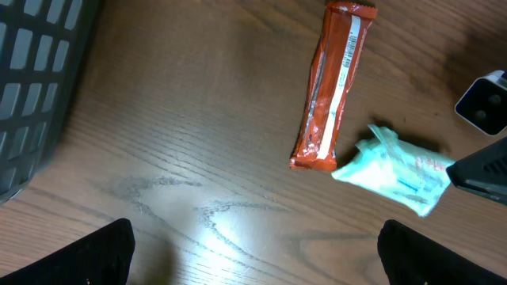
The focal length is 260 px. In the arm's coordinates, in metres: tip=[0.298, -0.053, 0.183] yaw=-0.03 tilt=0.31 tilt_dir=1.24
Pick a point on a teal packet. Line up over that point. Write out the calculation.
Teal packet: at (394, 169)
Spot straight below the gripper: (237, 145)
Error right in the picture: about 0.171 m
Error up in the picture: about -0.021 m
Picture right, in the arm's axes = (cos(yaw), sin(yaw)) = (cos(-0.03), sin(-0.03)) = (1.000, -0.030)
Picture up, in the arm's axes = (-sin(yaw), cos(yaw)) = (0.030, 1.000)
Move = error right * picture right + error up * picture up = 0.171 * (1.000, -0.030) + (-0.021) * (0.030, 1.000) = (0.170, -0.026) m
New position = tip + move = (0.298, -0.053) + (0.170, -0.026) = (0.468, -0.079) m
Distance to move = sqrt(0.170^2 + (-0.026)^2) = 0.172 m
Already lined up (within 0.02 m)? 0.172 >= 0.02, so no
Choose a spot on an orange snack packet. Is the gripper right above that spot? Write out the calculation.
Orange snack packet: at (349, 17)
Spot straight below the gripper: (237, 145)
Error right in the picture: about 0.109 m
Error up in the picture: about 0.133 m
Picture right, in the arm's axes = (cos(yaw), sin(yaw)) = (cos(-0.03), sin(-0.03)) = (1.000, -0.030)
Picture up, in the arm's axes = (-sin(yaw), cos(yaw)) = (0.030, 1.000)
Move = error right * picture right + error up * picture up = 0.109 * (1.000, -0.030) + 0.133 * (0.030, 1.000) = (0.113, 0.130) m
New position = tip + move = (0.298, -0.053) + (0.113, 0.130) = (0.411, 0.077) m
Distance to move = sqrt(0.113^2 + 0.130^2) = 0.172 m
Lined up (within 0.02 m)? 0.172 >= 0.02, so no
